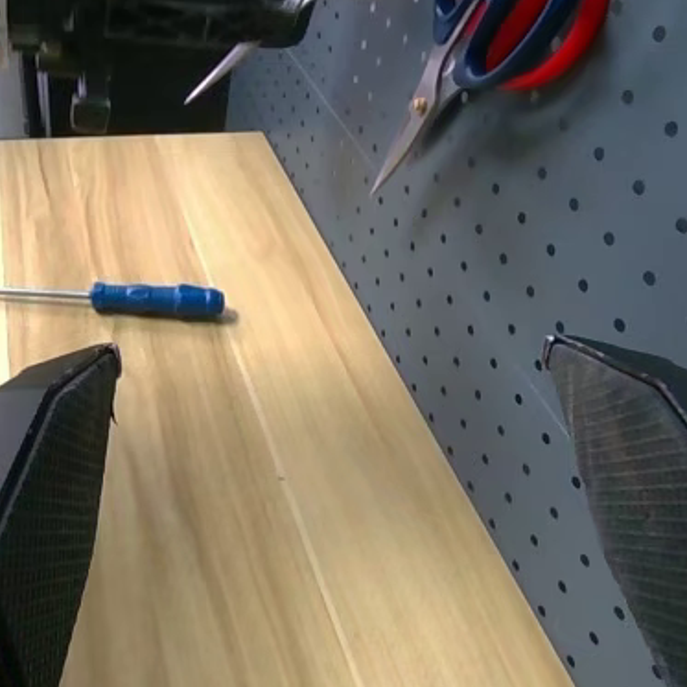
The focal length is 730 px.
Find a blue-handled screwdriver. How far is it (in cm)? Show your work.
Location: (185, 302)
Edges: (0, 297), (223, 302)
Size in pixels = sqrt((223 - 0)**2 + (302 - 297)**2) = 223 px
Real size ~ 14.6 cm
Distance = focal length * real size / size in pixels = 730 * 14.6 / 223 = 47.8 cm
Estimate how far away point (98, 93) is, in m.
0.27
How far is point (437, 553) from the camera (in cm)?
37.6
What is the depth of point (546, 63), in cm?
28.1
